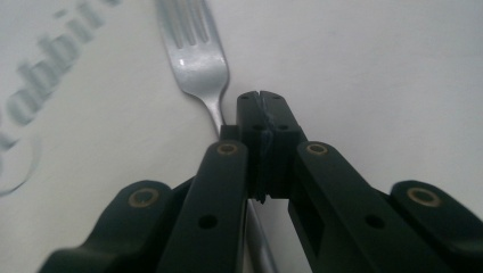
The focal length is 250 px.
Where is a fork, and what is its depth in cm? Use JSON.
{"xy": [196, 63], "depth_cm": 10.8}
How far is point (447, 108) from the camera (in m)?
0.12
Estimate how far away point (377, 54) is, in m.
0.12
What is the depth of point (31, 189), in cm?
9.6
